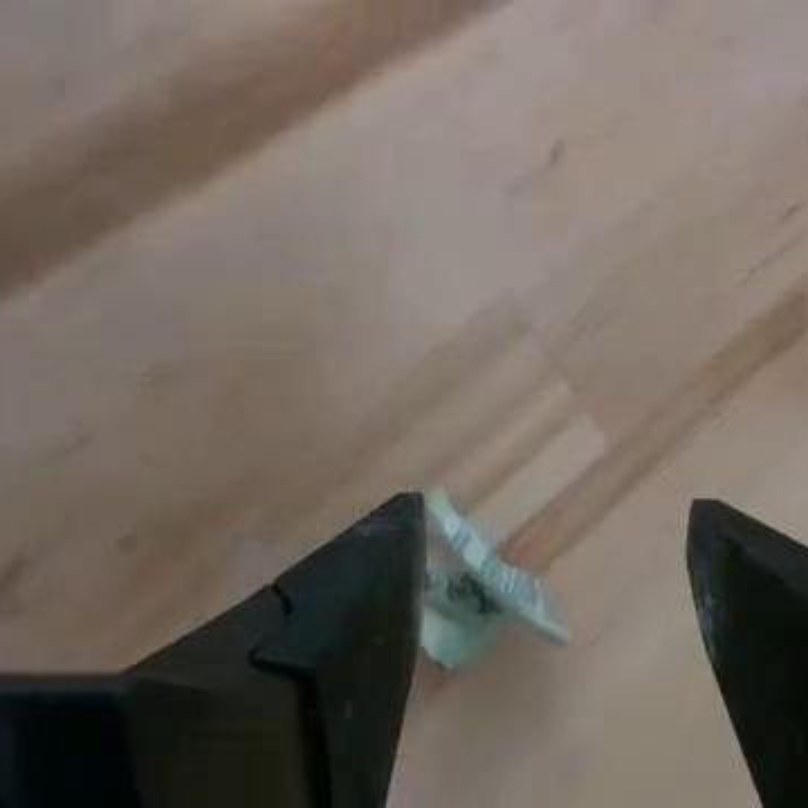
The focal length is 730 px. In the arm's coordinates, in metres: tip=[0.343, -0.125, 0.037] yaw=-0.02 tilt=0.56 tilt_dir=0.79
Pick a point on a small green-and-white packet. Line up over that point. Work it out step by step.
Small green-and-white packet: pixel (479, 589)
Where the gripper would land: (466, 511)
Error right in the image ~ 0.001 m
Error up in the image ~ -0.015 m
Image right, in the arm's axes = (cos(yaw), sin(yaw)) = (cos(-0.02), sin(-0.02)) = (1.000, -0.020)
Image up, in the arm's axes = (-sin(yaw), cos(yaw)) = (0.020, 1.000)
Move = error right * image right + error up * image up = 0.001 * (1.000, -0.020) + (-0.015) * (0.020, 1.000) = (0.001, -0.015) m
Goal = tip + move = (0.343, -0.125) + (0.001, -0.015) = (0.344, -0.140) m
Distance to move = sqrt(0.001**2 + (-0.015)**2) = 0.015 m
Lined up before moving (within 0.02 m)? 0.015 < 0.02, so yes
